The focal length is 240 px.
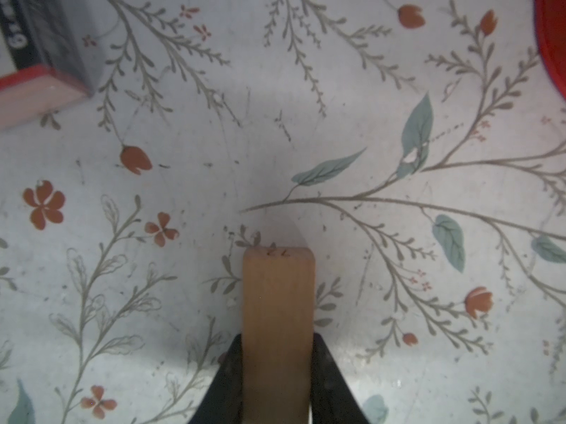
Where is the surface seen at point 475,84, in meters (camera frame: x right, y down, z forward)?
(0.070, -0.044, 0.089)

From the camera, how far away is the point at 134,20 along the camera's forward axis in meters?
0.084

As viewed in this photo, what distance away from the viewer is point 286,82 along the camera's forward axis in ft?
0.286

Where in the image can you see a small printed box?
(11, 55)

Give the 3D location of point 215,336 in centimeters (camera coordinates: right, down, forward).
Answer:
(-2.8, 4.8, 9.7)

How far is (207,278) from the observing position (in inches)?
3.71

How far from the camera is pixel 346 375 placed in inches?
3.95

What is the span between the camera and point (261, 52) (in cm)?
8.6

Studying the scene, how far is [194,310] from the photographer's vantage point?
96mm

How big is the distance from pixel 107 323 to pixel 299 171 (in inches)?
3.78

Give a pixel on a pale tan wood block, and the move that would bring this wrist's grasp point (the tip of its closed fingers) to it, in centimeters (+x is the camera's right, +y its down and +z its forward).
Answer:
(277, 312), offset (0.1, -1.9, -1.2)

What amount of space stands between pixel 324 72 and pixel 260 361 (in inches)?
3.88

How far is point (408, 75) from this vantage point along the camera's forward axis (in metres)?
0.088

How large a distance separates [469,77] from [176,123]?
0.109 m

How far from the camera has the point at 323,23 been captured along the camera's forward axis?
85 millimetres
